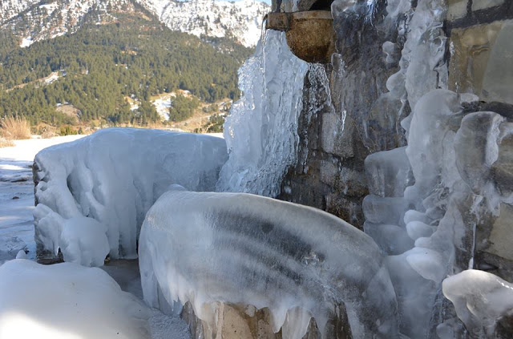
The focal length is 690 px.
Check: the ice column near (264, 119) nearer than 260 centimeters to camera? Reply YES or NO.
NO.

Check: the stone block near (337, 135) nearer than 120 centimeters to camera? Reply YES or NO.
NO.

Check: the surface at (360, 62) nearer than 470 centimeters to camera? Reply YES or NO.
YES.

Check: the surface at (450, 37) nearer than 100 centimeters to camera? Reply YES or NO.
NO.

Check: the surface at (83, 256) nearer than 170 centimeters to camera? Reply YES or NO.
NO.

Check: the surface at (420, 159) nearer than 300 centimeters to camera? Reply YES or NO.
YES.

